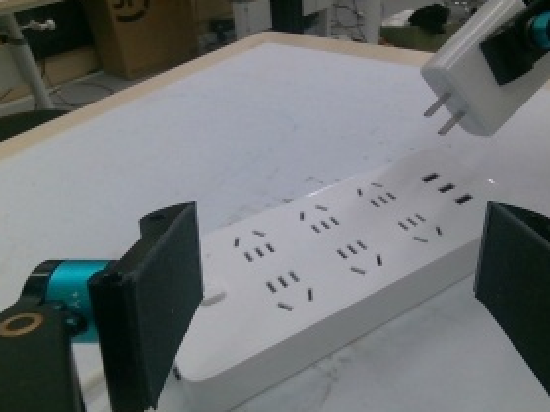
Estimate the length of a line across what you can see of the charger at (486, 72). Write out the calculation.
True span: about 4.8 cm
Endpoints: (451, 37), (519, 105)
Span in pixels = sqrt((519 - 451)^2 + (105 - 37)^2) = 96 px
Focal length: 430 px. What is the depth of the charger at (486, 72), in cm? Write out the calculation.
Distance from the camera = focal length * true span / span in pixels = 430 * 4.8 / 96 = 21.5 cm
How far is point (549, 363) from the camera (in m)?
0.082
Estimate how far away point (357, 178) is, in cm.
28.0
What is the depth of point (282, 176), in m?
0.340
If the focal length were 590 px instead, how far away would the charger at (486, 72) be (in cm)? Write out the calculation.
Distance from the camera = focal length * true span / span in pixels = 590 * 4.8 / 96 = 29.5 cm
